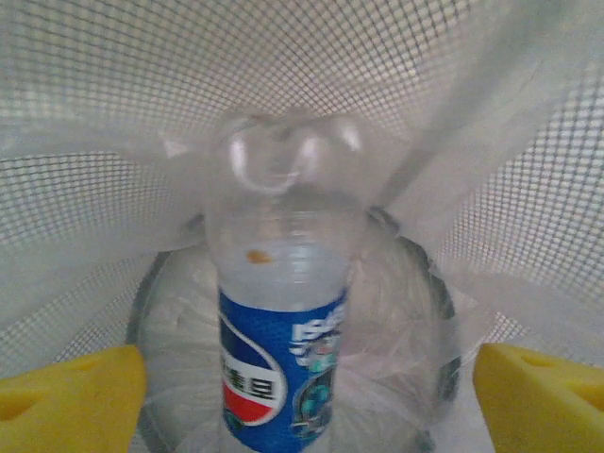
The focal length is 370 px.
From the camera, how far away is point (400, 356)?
25.2 cm

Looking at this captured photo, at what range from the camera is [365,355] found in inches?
9.92

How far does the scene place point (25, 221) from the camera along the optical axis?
0.120 meters

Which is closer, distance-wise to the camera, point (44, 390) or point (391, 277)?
point (44, 390)

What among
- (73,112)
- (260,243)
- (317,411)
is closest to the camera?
(73,112)

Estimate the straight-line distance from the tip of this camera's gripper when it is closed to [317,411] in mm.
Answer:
80

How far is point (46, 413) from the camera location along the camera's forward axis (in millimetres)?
62

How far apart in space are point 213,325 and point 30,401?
187mm

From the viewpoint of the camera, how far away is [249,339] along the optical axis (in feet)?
0.455

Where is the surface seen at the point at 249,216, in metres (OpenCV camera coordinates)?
(-0.018, -0.003, 0.129)

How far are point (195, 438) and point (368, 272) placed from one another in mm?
160

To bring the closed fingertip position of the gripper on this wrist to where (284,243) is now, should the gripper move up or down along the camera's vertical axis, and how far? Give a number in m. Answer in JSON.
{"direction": "up", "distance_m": 0.029}

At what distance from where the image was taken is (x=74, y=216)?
0.447 ft

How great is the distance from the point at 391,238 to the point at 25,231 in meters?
0.210

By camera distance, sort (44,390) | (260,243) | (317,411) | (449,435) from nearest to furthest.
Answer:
(44,390)
(260,243)
(317,411)
(449,435)

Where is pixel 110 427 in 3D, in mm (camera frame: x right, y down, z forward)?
(-42, 44, 80)

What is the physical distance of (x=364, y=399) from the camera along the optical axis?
24.7 centimetres

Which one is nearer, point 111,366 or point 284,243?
point 111,366

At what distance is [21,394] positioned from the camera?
0.071 m

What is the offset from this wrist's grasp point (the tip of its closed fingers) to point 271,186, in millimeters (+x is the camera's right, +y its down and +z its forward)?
(-12, -48, 33)

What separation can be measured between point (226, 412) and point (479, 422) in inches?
7.07

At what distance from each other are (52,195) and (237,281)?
68 mm

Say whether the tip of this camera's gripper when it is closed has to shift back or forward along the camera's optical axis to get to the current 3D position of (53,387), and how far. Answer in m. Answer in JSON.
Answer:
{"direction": "back", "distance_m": 0.023}

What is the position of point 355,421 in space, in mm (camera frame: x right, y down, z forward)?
(35, 130, 245)

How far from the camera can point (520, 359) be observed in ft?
0.261

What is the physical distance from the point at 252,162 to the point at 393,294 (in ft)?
0.557

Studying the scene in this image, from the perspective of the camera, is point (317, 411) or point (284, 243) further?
point (317, 411)
